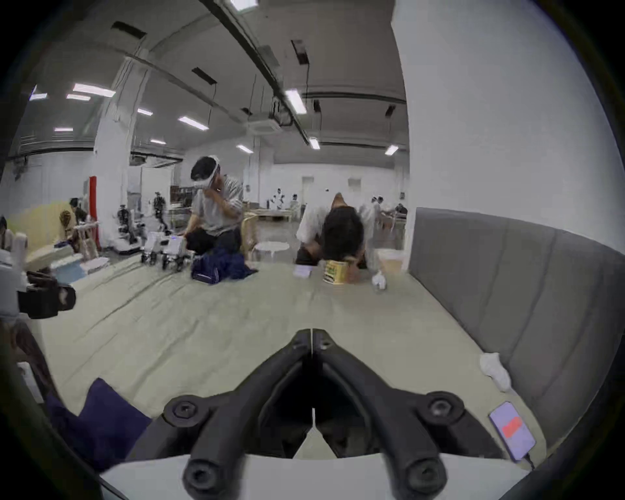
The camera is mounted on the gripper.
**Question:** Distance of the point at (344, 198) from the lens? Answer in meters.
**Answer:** That's 1.010m.

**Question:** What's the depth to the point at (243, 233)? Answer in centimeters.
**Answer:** It's about 147.0cm away.

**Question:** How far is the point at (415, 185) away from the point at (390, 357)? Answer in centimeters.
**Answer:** Approximately 124.7cm.

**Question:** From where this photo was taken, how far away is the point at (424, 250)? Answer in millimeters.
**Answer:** Somewhere near 806mm.

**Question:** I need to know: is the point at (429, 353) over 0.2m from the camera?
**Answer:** Yes

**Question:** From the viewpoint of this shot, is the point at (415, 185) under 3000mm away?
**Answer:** Yes

